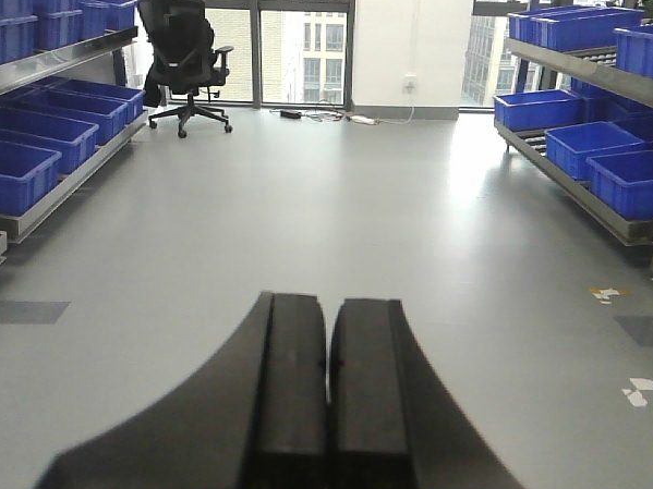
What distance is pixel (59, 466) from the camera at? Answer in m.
Approximately 0.068 metres.
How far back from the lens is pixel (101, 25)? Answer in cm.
Approximately 269.2 centimetres.
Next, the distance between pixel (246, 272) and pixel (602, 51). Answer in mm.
Approximately 2021 millimetres.
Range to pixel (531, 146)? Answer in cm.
Approximately 307.2 centimetres.
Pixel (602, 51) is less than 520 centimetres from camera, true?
Yes.
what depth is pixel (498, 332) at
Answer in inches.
Approximately 70.3 inches.
